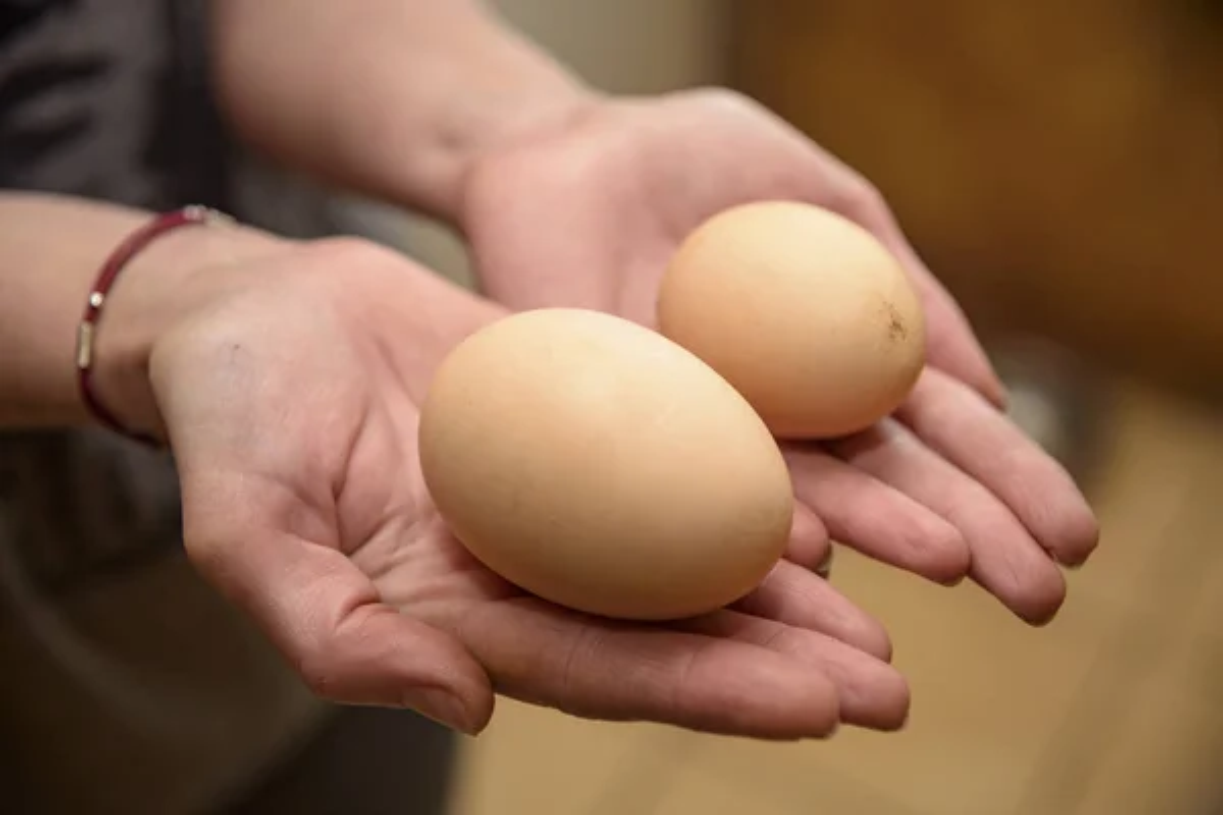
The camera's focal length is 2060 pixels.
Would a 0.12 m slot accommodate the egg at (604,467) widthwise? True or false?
true
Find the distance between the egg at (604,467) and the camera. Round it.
39 cm
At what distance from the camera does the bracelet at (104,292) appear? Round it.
45 cm
